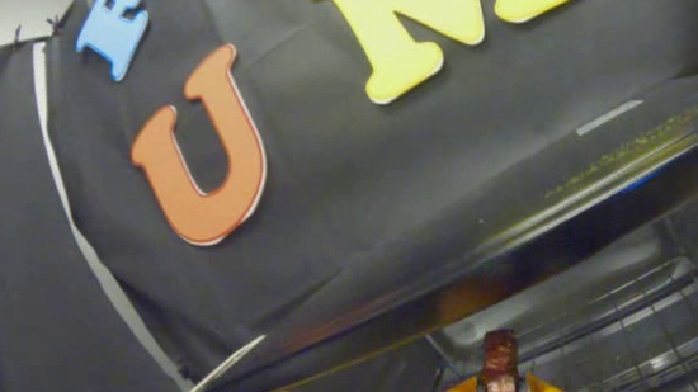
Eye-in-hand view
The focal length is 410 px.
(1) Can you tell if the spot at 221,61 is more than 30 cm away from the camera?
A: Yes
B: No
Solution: A
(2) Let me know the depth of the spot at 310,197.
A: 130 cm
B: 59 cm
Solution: B
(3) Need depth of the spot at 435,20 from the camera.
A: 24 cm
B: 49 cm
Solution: B
